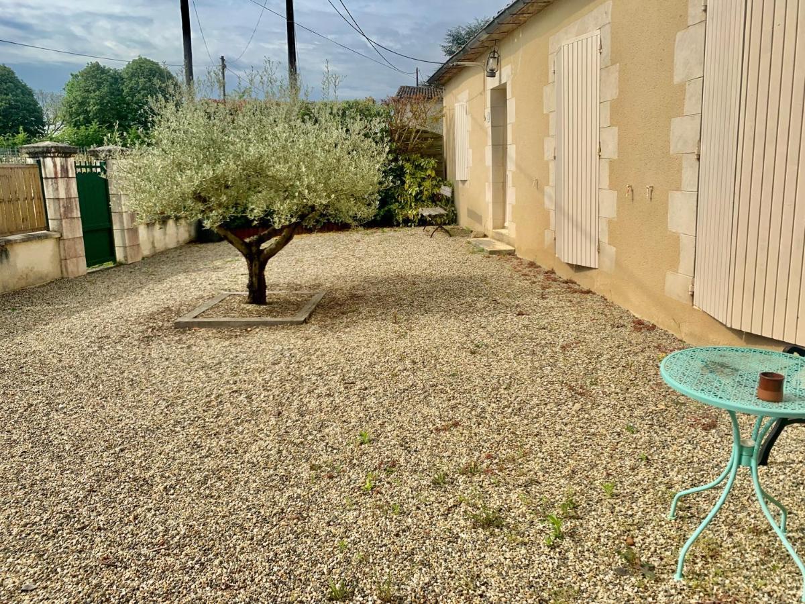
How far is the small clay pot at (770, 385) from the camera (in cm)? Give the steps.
Endpoints: (770, 371), (770, 402)
True size ≈ 9.3 cm
Size in pixels = 402 - 371 = 31 px
Focal length ≈ 630 px
Distance from the camera = focal length * true size / size in pixels = 630 * 9.3 / 31 = 189.0 cm
